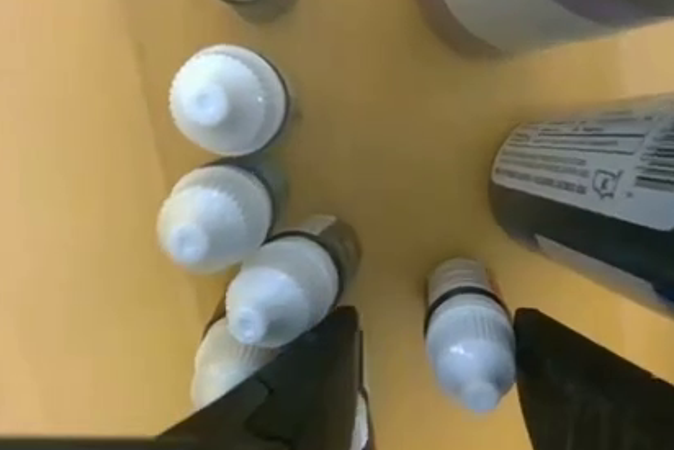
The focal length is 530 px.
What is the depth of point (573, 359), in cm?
8.3
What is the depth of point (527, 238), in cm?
11.0
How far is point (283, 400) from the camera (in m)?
0.069
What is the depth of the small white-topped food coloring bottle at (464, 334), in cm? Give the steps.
Real size ~ 1.6 cm
Opposite edges: (426, 334), (514, 334)
Apparent size = 514 - 426 = 88 px
Distance from the camera = focal length * real size / apparent size = 530 * 1.6 / 88 = 9.6 cm
